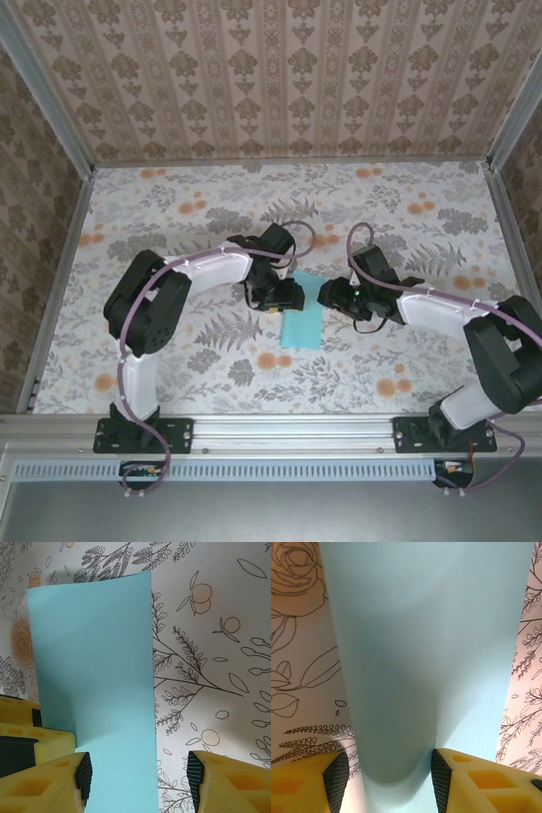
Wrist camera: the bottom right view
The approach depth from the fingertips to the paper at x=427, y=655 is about 1 centimetre.
